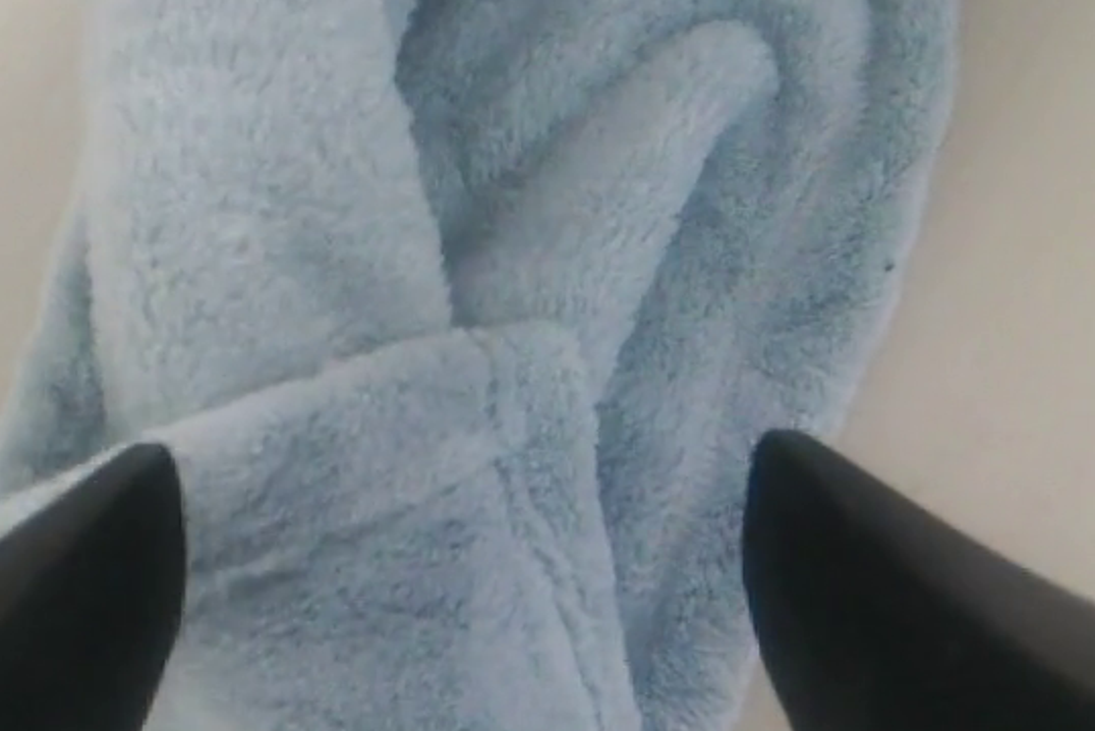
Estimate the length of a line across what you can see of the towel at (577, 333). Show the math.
Real span ≈ 16.3 cm
Opposite edges: (33, 333), (878, 333)
Span in pixels = 878 − 33 = 845 px
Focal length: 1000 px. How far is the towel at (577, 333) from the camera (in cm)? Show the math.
Depth = focal length × real span / span in pixels = 1000 × 16.3 / 845 = 19.3 cm
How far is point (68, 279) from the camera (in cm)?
19.9
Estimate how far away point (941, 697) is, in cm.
7.8
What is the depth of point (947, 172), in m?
0.20
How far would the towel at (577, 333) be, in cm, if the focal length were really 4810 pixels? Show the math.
Depth = focal length × real span / span in pixels = 4810 × 16.3 / 845 = 92.8 cm
